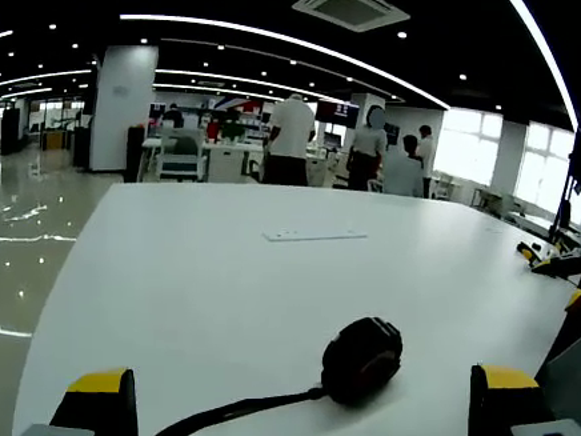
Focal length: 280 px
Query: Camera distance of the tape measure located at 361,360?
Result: 24 centimeters.
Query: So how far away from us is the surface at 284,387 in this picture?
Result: 27 centimeters.
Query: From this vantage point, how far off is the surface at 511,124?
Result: 430 centimeters.
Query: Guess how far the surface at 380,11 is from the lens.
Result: 287 centimeters.
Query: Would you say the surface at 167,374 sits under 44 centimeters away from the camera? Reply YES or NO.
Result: YES.
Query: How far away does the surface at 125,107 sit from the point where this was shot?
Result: 460 centimeters.
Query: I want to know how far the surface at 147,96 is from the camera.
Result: 477 centimeters.
